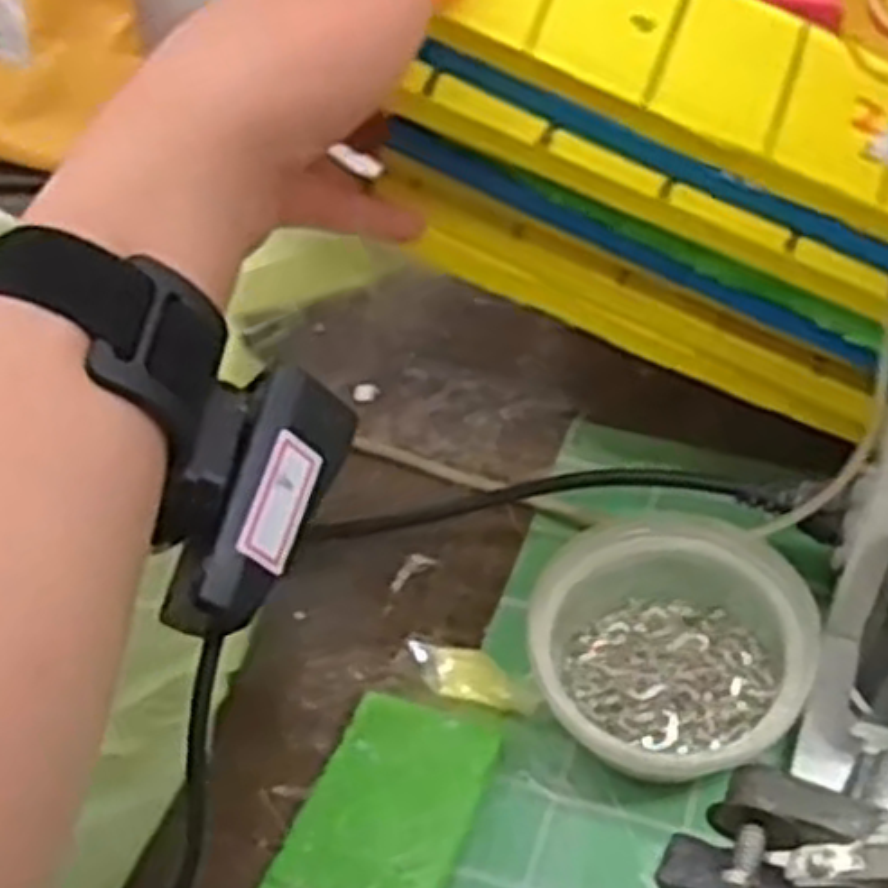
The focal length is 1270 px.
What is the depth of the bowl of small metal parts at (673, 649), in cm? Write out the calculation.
Endpoints: (525, 641), (821, 641)
Physical span ≈ 10.9 cm
Span in the image = 821 - 525 = 296 px
Depth = focal length * physical span / span in the image = 1270 * 10.9 / 296 = 46.8 cm
